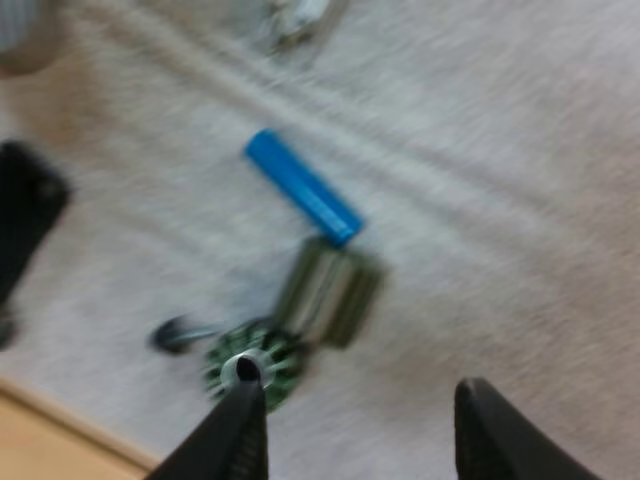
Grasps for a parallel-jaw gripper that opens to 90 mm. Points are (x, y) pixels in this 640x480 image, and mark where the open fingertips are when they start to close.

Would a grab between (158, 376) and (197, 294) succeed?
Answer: Yes

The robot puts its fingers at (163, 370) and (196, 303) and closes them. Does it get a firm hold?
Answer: Yes

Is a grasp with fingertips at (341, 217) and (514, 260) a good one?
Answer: No

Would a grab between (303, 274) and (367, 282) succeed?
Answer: No

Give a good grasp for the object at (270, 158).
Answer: [[249, 264], [423, 292]]

